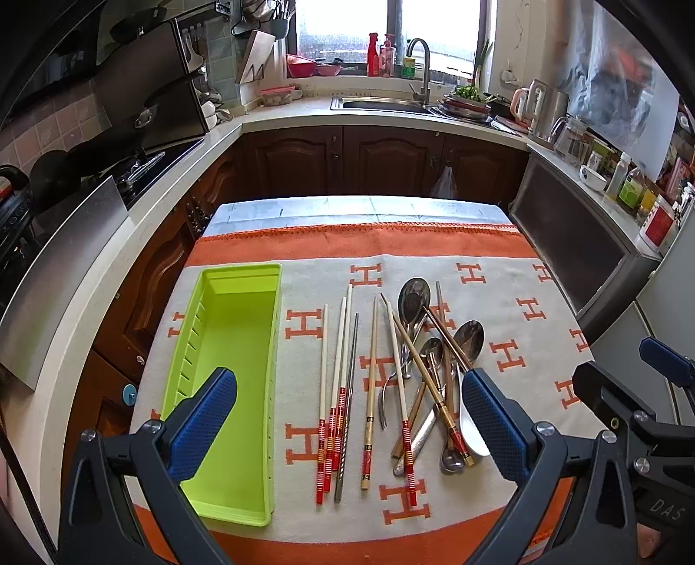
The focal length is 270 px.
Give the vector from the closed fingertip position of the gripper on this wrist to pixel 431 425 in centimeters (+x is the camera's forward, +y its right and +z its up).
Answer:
(11.7, 9.0, -10.2)

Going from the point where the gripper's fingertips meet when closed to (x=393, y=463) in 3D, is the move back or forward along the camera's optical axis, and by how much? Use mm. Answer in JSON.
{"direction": "forward", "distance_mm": 96}

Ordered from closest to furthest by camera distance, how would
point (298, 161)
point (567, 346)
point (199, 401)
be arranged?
1. point (199, 401)
2. point (567, 346)
3. point (298, 161)

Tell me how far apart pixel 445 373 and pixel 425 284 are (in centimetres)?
11.3

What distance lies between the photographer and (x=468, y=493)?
197 mm

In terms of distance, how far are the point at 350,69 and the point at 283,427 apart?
5.027ft

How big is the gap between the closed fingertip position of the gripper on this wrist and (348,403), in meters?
0.159

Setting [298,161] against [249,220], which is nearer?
[249,220]

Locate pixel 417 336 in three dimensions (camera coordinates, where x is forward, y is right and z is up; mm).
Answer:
(326, 90, -52)

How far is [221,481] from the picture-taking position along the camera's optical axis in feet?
0.663

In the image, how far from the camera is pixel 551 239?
73.2 cm

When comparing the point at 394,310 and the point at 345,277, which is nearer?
the point at 394,310

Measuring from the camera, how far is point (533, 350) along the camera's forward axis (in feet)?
1.007

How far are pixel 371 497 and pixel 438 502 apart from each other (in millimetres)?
68

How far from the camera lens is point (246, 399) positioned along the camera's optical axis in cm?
26.6

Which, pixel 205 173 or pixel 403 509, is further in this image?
pixel 205 173

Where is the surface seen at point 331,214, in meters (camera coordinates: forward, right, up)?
(0.501, -0.027, 0.156)

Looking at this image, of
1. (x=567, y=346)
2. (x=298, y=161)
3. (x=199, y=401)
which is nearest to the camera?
(x=199, y=401)

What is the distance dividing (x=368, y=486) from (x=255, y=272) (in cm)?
28.9

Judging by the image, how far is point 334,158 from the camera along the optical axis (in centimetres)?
85.9

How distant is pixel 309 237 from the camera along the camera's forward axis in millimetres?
449

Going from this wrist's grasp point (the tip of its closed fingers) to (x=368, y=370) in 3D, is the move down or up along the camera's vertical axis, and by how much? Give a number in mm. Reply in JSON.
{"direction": "down", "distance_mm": 51}

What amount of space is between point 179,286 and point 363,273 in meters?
0.298

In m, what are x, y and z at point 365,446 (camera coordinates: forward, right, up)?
(0.236, 0.020, -0.150)

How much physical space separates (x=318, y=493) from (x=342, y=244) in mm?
361

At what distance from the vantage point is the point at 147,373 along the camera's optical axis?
0.275 metres

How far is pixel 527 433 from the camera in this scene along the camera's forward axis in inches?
2.43
